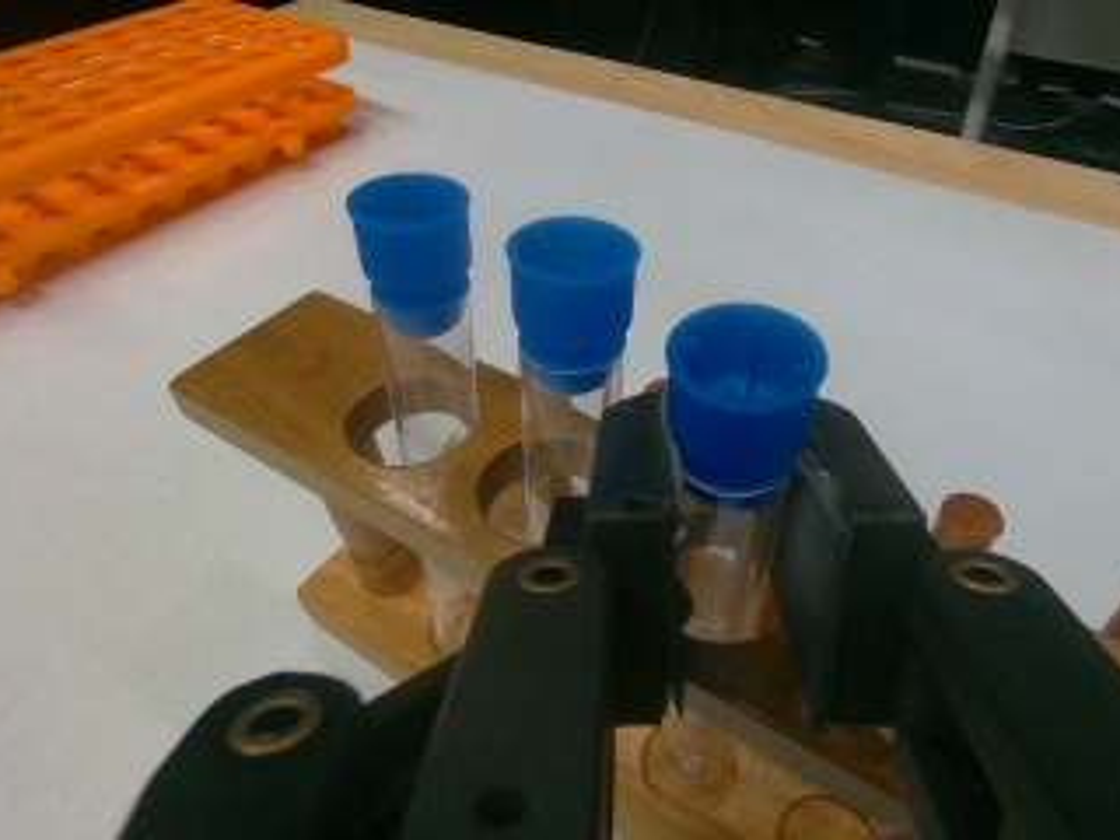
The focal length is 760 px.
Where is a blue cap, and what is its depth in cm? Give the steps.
Position in the image: (407, 208)
Edge pixels: (406, 176), (415, 334)
Apparent size = √((415 - 406)² + (334 - 176)²) = 158 px
True size ≈ 2.2 cm
Distance = focal length × true size / apparent size = 760 × 2.2 / 158 = 10.6 cm
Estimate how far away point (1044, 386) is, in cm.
25.6
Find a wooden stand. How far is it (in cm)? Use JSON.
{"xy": [285, 393], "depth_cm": 13.5}
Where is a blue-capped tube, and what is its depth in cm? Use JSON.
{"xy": [572, 253], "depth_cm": 9.5}
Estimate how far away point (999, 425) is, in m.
0.244
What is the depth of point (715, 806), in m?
0.151
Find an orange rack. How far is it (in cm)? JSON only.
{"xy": [82, 131], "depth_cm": 30.0}
